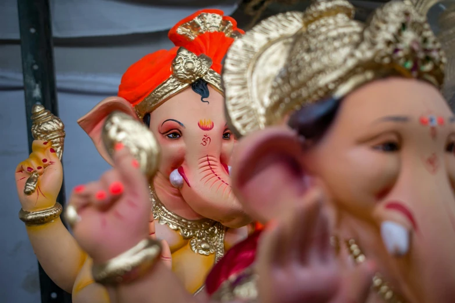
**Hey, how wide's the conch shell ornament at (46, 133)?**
46 mm

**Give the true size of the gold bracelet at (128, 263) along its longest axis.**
66 mm

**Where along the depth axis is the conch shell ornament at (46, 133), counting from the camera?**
1005 mm

